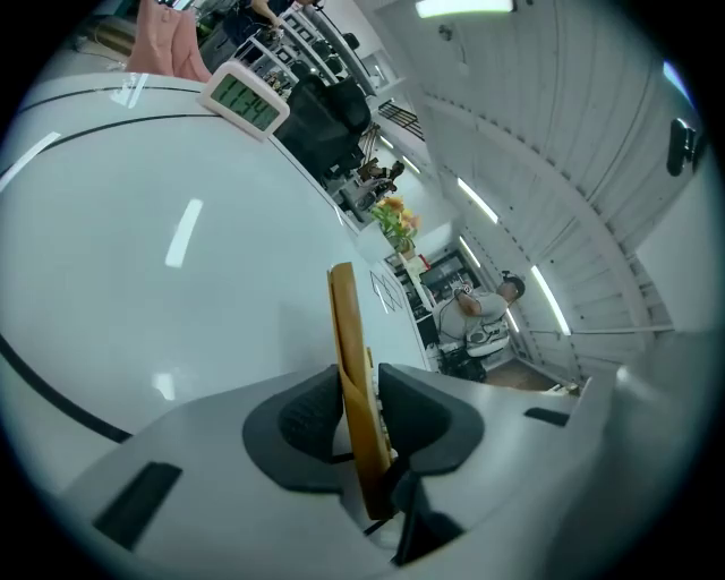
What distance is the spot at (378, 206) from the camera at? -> 34.8 cm
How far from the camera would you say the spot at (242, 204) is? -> 14.0 cm
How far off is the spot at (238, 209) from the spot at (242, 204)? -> 1.1 cm
